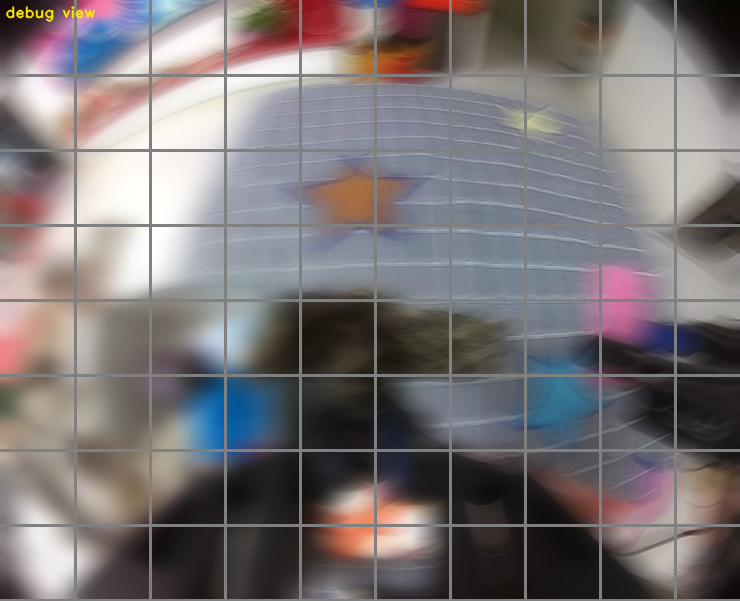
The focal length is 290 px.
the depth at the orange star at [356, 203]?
32.2 centimetres

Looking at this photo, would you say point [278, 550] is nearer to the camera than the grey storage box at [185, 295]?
Yep

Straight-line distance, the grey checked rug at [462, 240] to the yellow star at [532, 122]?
33.5 centimetres

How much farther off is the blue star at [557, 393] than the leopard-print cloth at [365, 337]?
15.4 centimetres

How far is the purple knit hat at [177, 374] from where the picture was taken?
21.7 centimetres

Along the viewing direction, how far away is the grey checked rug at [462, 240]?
30.4 centimetres

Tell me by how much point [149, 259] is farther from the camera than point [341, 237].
64.0 centimetres

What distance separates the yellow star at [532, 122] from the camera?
35.8 centimetres

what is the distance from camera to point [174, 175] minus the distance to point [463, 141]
71.7 centimetres

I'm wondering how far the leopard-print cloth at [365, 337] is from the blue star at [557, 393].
27.7 centimetres

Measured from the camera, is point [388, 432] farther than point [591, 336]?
Nope

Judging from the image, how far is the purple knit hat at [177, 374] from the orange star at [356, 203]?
27.0 centimetres

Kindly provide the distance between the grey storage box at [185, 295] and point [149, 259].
108.7 centimetres

